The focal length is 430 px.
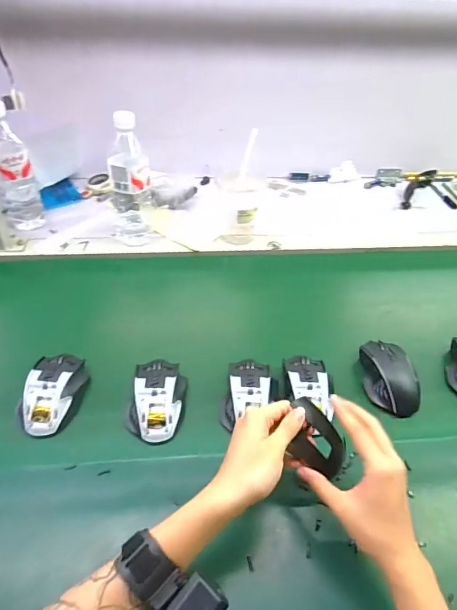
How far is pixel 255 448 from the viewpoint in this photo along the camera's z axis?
392 millimetres

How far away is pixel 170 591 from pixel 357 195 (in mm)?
869

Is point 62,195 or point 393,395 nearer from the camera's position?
point 393,395

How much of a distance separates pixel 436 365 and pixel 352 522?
1.157 feet

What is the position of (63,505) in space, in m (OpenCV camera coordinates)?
(-0.185, 0.225, 0.479)

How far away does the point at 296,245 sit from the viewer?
0.840 metres

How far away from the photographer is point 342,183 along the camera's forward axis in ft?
3.346

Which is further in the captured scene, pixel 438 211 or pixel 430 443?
pixel 438 211

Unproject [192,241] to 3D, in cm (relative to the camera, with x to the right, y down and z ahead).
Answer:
(-6.8, -12.0, 81.3)

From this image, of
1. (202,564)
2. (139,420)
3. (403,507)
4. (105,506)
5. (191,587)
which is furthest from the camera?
(139,420)

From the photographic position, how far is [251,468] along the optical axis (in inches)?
15.19

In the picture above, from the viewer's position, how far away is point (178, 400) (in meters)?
0.545

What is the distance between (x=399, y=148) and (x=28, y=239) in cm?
85.1

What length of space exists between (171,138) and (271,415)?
0.720 metres

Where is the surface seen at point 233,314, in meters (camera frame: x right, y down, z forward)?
(0.010, 0.022, 0.938)

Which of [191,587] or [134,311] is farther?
[134,311]

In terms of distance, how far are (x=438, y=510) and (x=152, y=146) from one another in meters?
0.847

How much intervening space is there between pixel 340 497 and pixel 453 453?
0.227 metres

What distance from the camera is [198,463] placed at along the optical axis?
510mm

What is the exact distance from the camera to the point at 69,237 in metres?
0.823

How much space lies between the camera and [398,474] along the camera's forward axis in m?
0.392

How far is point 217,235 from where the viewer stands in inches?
32.53

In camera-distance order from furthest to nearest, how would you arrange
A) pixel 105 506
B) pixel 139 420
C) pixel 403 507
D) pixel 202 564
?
pixel 139 420 → pixel 105 506 → pixel 202 564 → pixel 403 507
